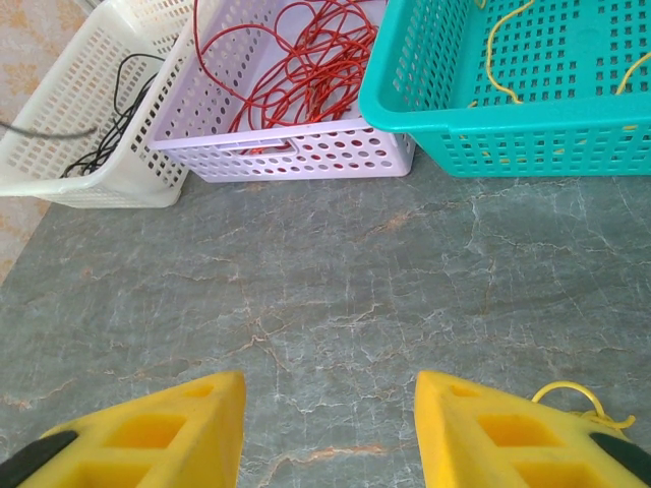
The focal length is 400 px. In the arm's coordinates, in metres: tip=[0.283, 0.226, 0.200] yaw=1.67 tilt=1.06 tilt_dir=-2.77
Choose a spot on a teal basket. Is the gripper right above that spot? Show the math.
Teal basket: pixel (564, 55)
Spot straight below the gripper: (462, 444)
Gap right in the picture ≈ 0.132 m
Gap up in the picture ≈ 0.282 m
Picture right, in the arm's axes = (cos(yaw), sin(yaw)) = (cos(1.67), sin(1.67)) = (-0.099, 0.995)
Picture up, in the arm's axes = (-sin(yaw), cos(yaw)) = (-0.995, -0.099)
Move = gap right × picture right + gap up × picture up = 0.132 × (-0.099, 0.995) + 0.282 × (-0.995, -0.099) = (-0.294, 0.103) m
Target = tip + move = (0.283, 0.226) + (-0.294, 0.103) = (-0.011, 0.329) m
Distance to move = √((-0.294)² + 0.103²) = 0.312 m
Lined up (within 0.02 m)? 0.312 ≥ 0.02, so no
